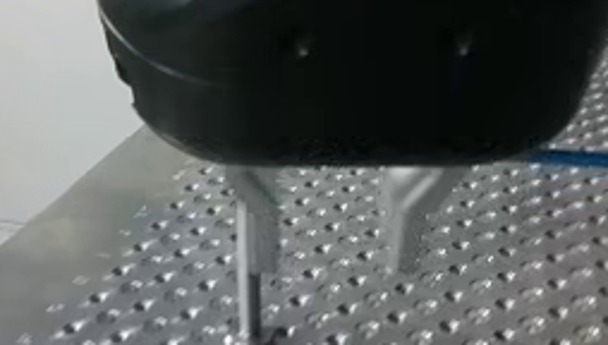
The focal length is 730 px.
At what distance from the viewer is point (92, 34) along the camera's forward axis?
1339mm

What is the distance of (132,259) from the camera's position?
0.32m

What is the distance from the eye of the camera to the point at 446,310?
29.0 cm

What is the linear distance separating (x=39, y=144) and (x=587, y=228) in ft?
4.35

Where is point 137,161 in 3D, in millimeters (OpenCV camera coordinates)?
(-94, -6, 408)

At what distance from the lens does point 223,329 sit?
27.7 centimetres

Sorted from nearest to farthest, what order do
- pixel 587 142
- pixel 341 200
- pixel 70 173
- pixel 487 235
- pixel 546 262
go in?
pixel 546 262 < pixel 487 235 < pixel 341 200 < pixel 587 142 < pixel 70 173

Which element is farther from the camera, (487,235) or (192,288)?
(487,235)

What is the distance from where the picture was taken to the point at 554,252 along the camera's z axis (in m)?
0.33

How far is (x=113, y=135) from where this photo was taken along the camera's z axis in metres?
1.43

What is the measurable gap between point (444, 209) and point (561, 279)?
2.77 inches

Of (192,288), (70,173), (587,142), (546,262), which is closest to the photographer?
(192,288)

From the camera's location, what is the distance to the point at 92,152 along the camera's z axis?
1.46 metres

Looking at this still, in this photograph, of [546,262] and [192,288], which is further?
[546,262]

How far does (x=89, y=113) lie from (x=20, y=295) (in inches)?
46.43

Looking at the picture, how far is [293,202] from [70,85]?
3.740 feet

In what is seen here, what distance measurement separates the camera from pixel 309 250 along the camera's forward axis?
328mm

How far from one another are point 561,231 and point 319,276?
0.12 meters

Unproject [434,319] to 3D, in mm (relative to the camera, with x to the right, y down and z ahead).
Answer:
(51, 58, 283)

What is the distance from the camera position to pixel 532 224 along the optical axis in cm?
35.3

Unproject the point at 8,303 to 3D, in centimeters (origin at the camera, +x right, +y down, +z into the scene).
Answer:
(-12.0, 5.3, 29.0)

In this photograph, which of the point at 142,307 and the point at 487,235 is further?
the point at 487,235

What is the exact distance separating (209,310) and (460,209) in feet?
0.47
